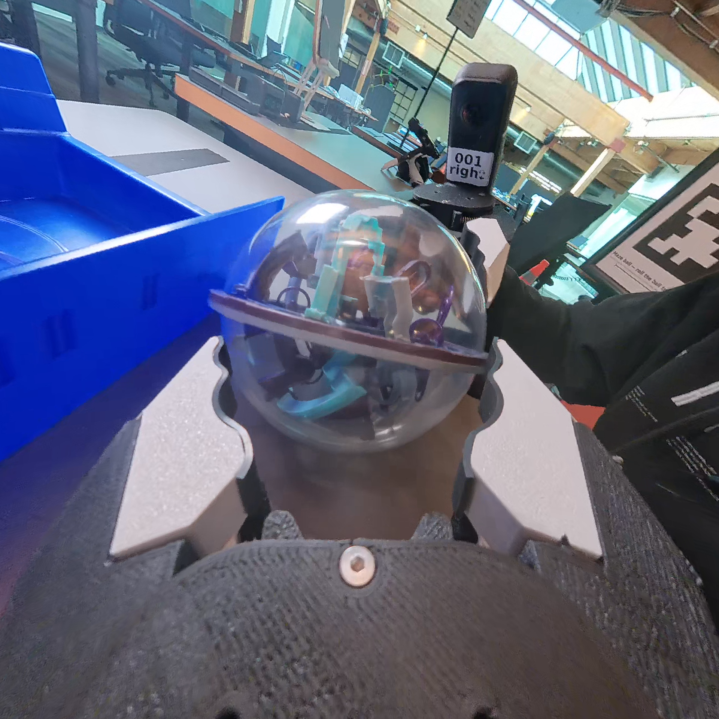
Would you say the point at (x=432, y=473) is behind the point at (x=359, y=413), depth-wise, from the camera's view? Yes.
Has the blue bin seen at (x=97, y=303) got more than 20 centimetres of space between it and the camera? No.
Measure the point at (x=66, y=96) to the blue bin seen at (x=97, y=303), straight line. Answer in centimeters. Just about 349.0 centimetres.
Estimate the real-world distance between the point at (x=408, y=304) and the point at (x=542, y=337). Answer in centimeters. It's about 35.5 centimetres.
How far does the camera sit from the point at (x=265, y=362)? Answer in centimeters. Estimated at 12.5 centimetres.
